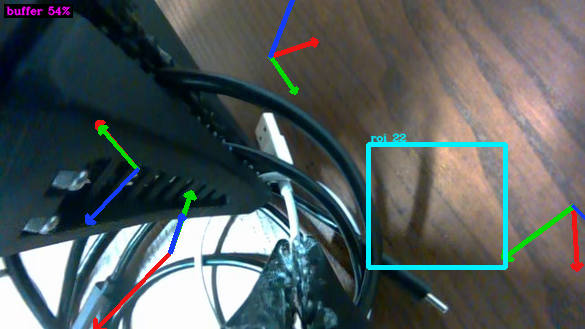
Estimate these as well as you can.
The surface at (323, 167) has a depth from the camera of 11.9cm.
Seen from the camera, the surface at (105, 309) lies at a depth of 13.5cm.
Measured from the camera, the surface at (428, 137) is 11.0cm away.
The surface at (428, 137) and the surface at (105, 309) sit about 15.8cm from each other.
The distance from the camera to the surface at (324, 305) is 6.3cm.
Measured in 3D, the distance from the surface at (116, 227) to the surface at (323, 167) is 7.4cm.
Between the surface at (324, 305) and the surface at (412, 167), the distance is 6.7cm.
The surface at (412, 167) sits 11.0cm from the camera.
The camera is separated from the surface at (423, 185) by 10.8cm.
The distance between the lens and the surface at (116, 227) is 8.5cm.
